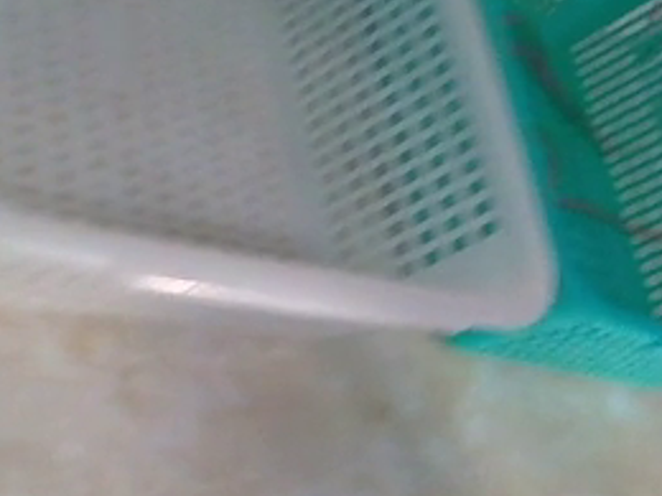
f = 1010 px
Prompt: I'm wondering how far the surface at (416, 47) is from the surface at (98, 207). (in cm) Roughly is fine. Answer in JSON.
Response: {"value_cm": 17}

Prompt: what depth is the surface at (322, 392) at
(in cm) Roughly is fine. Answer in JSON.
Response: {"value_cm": 44}

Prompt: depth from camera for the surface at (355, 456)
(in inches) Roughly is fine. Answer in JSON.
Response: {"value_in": 17}

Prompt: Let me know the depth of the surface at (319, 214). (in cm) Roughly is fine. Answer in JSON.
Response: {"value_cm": 48}

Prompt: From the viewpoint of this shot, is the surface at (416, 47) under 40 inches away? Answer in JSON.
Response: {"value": true}

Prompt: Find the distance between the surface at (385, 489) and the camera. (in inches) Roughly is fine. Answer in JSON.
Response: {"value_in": 17}

